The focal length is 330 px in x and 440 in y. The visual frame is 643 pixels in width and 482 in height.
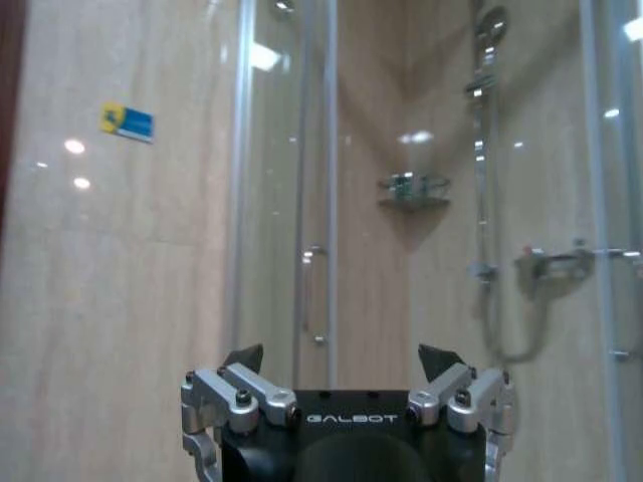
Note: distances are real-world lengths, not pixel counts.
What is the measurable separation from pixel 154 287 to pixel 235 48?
63.4 cm

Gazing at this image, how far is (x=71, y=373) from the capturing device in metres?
0.779

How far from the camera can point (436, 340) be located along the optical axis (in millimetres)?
1293

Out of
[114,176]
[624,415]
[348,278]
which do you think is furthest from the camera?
[348,278]

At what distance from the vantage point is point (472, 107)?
4.213ft

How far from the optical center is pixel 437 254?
52.51 inches

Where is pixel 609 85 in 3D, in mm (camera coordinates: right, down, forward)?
(527, -222, 598)

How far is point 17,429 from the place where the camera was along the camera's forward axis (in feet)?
2.361

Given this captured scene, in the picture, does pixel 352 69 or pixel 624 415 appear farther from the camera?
pixel 352 69

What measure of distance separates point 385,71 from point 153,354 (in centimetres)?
123.3

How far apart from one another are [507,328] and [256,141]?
953mm

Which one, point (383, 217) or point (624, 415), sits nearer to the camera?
point (624, 415)

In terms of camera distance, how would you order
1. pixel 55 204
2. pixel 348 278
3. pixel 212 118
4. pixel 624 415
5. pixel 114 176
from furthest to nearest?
pixel 348 278
pixel 212 118
pixel 114 176
pixel 55 204
pixel 624 415

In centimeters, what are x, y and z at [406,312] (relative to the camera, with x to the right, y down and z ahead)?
(35.8, 21.6, 141.1)

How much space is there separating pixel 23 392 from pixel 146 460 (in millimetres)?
296

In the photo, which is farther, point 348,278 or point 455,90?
point 455,90

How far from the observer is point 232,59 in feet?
3.530

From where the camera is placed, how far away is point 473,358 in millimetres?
1165

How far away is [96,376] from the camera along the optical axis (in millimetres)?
804

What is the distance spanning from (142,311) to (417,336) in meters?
1.020

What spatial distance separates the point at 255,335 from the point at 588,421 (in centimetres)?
95.3

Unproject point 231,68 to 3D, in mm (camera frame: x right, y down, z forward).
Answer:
(-303, -438, 1071)

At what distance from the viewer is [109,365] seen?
821 millimetres
